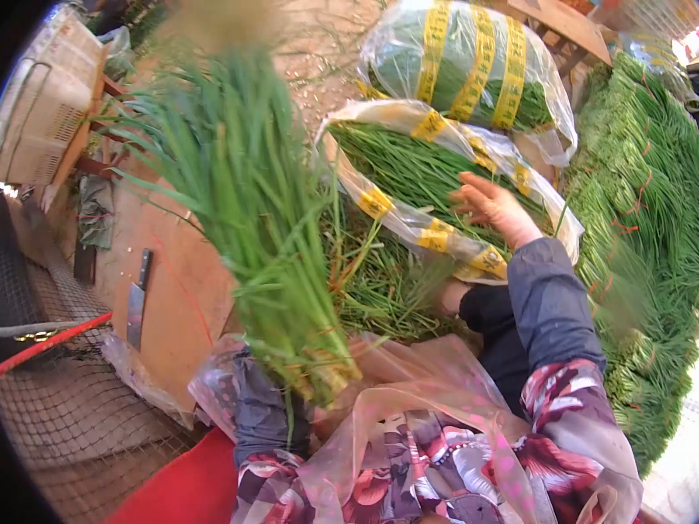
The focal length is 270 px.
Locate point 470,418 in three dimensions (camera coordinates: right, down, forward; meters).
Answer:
(0.101, 0.137, 0.187)

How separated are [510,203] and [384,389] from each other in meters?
0.284

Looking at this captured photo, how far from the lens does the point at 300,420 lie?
317mm

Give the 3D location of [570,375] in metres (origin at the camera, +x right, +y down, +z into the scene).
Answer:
(0.236, 0.127, 0.198)

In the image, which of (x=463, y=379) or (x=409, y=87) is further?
(x=409, y=87)

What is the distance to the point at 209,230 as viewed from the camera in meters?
0.212

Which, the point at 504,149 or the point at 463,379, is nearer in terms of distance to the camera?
the point at 463,379

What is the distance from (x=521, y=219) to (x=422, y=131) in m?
0.402

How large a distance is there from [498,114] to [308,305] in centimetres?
70.7

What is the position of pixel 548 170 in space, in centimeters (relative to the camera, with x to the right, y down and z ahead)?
(65.1, -30.9, 67.1)

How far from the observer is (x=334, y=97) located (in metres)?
0.754

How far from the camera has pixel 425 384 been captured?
1.241 ft

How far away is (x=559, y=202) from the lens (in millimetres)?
410

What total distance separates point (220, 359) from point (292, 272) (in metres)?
0.257

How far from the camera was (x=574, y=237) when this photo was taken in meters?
0.372

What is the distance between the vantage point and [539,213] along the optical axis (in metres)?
0.517

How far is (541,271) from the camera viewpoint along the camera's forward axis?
0.267 metres

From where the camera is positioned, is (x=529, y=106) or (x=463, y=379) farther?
(x=529, y=106)

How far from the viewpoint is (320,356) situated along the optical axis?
26.7 cm

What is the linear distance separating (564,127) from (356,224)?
2.038 feet

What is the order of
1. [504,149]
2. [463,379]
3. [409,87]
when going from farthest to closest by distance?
1. [409,87]
2. [504,149]
3. [463,379]

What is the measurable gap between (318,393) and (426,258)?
1.424 ft

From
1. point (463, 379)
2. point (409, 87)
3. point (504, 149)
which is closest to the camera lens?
point (463, 379)
